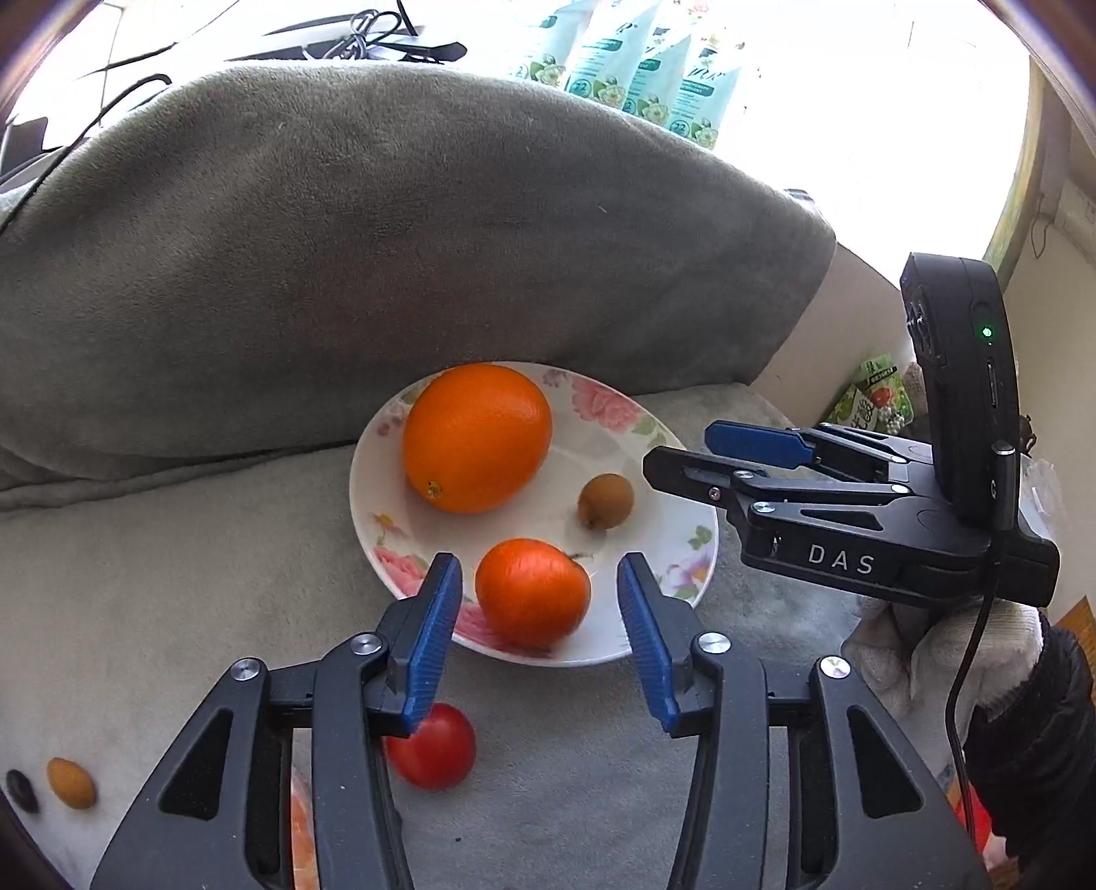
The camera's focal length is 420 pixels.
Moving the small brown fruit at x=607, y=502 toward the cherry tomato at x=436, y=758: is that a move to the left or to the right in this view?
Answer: Left.
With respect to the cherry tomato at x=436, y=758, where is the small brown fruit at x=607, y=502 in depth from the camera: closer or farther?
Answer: Farther.
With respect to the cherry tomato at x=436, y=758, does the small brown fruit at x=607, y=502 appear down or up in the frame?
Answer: Up.
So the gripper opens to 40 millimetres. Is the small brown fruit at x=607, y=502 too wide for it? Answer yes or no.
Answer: No.
